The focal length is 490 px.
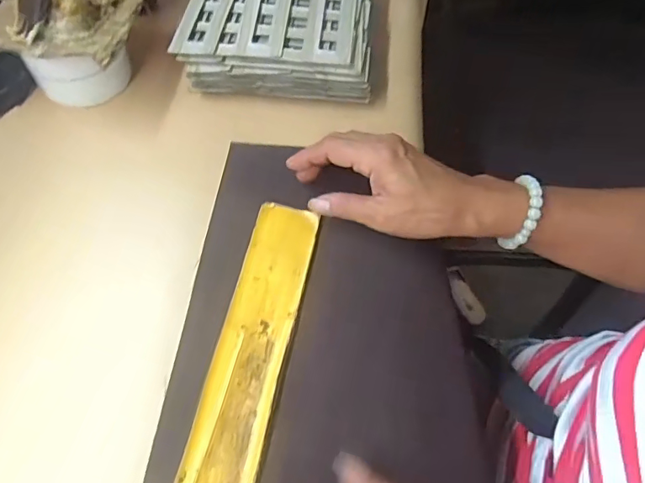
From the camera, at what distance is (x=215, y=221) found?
41.6 centimetres

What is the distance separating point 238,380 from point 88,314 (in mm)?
141

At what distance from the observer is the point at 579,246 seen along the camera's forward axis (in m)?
0.335

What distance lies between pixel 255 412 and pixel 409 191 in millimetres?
171

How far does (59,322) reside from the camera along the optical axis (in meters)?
0.363

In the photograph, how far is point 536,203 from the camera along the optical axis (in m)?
0.323

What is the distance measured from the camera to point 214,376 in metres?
0.318

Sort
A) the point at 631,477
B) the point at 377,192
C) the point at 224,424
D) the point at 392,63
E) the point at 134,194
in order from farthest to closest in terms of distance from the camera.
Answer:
the point at 392,63 → the point at 134,194 → the point at 377,192 → the point at 224,424 → the point at 631,477

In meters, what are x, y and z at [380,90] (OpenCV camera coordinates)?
(0.052, -0.137, 0.439)

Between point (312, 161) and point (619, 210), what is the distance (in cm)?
20.4

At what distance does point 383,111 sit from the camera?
43.4 centimetres

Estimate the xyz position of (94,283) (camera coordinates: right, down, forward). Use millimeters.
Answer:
(-181, 33, 378)

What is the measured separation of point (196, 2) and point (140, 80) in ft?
0.290

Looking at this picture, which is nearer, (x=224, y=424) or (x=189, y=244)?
(x=224, y=424)

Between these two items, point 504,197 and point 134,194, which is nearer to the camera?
point 504,197

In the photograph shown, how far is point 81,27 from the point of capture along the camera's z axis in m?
0.380

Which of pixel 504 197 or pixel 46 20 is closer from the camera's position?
pixel 504 197

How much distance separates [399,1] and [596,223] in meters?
0.314

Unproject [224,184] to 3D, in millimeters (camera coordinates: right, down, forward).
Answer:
(-84, -50, 415)

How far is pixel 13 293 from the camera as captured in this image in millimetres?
358

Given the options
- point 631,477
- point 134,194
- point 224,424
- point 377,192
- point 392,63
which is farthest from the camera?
point 392,63

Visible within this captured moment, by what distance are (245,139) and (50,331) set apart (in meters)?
0.215

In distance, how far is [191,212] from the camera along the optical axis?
405 mm
